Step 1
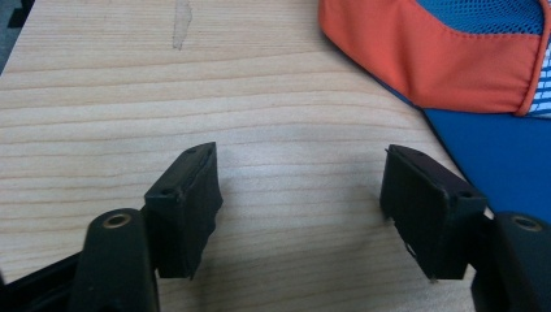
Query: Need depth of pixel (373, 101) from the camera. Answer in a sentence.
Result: The z-distance from the camera to pixel (373, 101) is 13 centimeters.
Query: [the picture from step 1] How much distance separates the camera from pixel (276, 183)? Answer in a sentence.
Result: Pixel (276, 183) appears at a camera distance of 11 centimeters.
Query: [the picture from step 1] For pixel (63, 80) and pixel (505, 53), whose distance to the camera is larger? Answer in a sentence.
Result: Between pixel (63, 80) and pixel (505, 53), the object deeper in the scene is pixel (63, 80).
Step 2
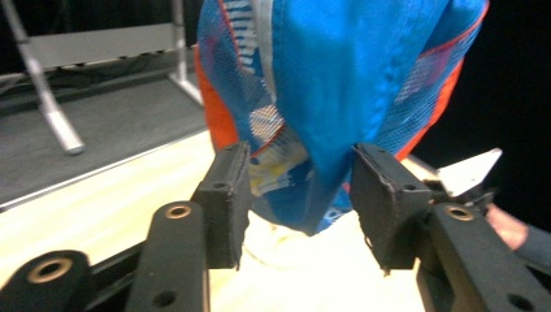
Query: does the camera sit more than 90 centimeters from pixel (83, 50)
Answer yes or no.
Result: yes
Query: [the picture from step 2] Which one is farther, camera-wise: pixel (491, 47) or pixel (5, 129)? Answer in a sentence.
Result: Between pixel (491, 47) and pixel (5, 129), the greater distance from the camera belongs to pixel (5, 129).
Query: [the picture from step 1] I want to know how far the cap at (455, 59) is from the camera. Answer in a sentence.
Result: The camera is separated from the cap at (455, 59) by 11 centimeters.
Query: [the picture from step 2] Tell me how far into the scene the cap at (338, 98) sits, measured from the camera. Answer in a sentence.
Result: The z-distance from the camera to the cap at (338, 98) is 10 centimeters.
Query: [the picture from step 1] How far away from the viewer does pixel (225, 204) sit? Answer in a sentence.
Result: Pixel (225, 204) sits 11 centimeters from the camera.
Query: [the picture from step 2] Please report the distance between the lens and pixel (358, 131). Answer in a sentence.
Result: The z-distance from the camera to pixel (358, 131) is 11 centimeters.
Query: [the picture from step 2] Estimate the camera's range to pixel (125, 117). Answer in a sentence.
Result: Pixel (125, 117) lies at roughly 158 centimeters from the camera.
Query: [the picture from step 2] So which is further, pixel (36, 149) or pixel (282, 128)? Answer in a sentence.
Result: Of pixel (36, 149) and pixel (282, 128), the one sitting further away is pixel (36, 149).
